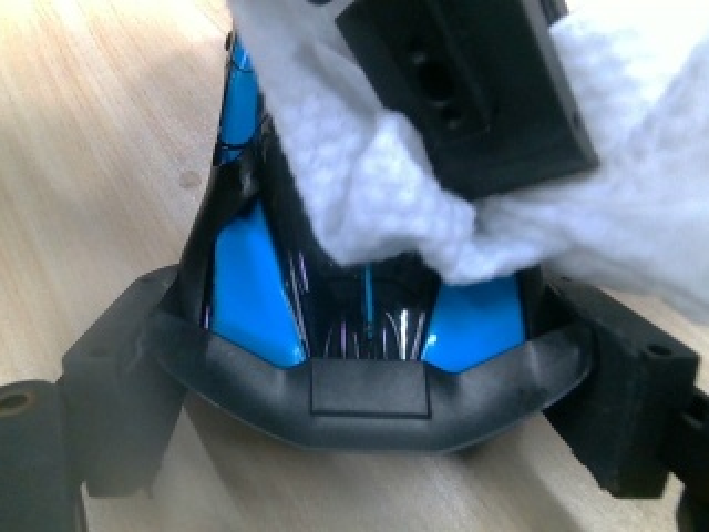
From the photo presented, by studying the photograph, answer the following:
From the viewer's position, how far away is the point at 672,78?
0.216 ft

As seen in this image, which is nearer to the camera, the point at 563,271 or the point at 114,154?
the point at 563,271

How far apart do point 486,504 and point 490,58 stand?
0.257 ft

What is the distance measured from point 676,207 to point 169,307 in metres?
0.071

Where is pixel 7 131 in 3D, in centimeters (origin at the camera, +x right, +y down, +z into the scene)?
(-10.3, -4.0, 13.3)

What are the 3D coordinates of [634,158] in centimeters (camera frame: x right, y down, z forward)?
(3.8, -1.5, 6.9)

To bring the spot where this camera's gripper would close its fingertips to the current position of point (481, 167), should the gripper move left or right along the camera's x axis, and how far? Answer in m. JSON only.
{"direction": "right", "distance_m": 0.021}

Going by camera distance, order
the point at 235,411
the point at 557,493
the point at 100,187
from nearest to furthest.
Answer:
1. the point at 235,411
2. the point at 557,493
3. the point at 100,187

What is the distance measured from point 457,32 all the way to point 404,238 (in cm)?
2.8

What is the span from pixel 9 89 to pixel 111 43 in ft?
0.118

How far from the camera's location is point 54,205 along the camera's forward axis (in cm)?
12.1

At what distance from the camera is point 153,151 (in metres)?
0.133

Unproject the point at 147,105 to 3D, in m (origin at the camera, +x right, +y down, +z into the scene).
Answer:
(-0.064, -0.049, 0.142)

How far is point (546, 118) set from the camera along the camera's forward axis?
0.067 metres

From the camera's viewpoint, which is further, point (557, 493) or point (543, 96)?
point (557, 493)

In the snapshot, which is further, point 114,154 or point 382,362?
point 114,154

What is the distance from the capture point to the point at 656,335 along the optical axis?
6.9cm

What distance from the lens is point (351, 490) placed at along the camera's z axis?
0.304 feet

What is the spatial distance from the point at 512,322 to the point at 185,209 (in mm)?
88

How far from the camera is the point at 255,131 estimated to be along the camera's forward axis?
88 mm

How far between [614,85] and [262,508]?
9.1 cm

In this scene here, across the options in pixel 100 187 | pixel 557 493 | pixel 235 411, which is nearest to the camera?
pixel 235 411

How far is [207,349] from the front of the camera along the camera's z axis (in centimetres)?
6.5

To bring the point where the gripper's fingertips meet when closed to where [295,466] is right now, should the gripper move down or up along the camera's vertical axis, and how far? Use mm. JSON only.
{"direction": "down", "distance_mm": 33}

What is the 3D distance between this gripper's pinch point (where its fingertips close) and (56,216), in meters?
0.079

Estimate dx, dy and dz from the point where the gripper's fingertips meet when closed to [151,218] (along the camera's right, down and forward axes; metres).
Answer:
(-0.051, -0.019, 0.008)

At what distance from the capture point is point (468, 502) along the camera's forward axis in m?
0.094
